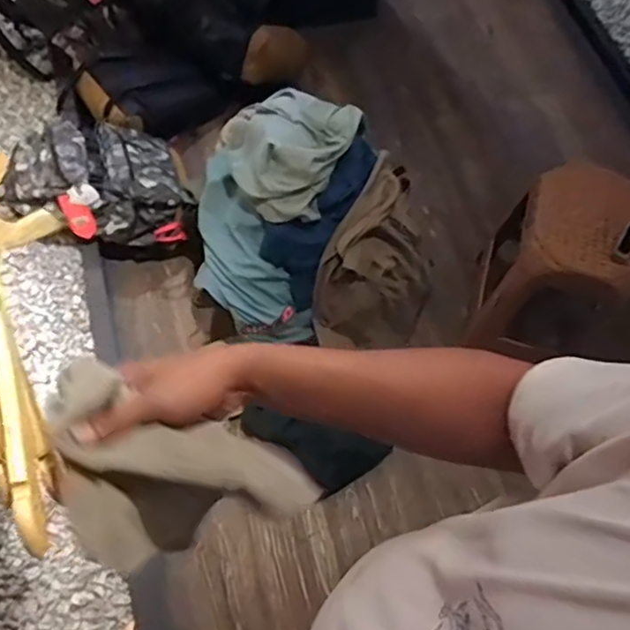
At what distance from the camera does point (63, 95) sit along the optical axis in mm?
1826

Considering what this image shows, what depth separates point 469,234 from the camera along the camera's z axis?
1.87 m

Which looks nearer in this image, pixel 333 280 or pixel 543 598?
pixel 543 598

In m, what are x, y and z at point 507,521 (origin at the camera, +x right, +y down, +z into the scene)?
(0.117, 0.126, 0.375)

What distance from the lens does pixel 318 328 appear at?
1548mm

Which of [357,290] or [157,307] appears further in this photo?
[157,307]

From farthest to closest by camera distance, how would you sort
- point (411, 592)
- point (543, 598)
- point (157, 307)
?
1. point (157, 307)
2. point (411, 592)
3. point (543, 598)

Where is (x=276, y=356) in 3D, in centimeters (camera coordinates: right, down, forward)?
(-3.1, 3.3, 50.3)

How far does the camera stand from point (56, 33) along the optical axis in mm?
1848

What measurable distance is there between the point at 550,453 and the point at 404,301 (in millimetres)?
1201

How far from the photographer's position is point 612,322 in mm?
1708

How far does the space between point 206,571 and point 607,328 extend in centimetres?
123.8

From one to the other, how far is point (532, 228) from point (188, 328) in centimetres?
91.3

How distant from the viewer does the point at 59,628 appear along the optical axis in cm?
126.7

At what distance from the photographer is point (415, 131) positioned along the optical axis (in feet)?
6.45

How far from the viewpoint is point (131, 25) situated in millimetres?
1882

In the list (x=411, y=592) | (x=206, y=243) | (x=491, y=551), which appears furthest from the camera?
(x=206, y=243)

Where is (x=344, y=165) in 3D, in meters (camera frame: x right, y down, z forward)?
(0.065, -0.330, 1.385)

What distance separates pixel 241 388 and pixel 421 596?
0.674 ft

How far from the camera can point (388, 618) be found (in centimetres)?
42.1

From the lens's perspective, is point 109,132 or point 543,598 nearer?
point 543,598

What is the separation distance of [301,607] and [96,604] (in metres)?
0.46

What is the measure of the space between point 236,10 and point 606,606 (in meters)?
1.93
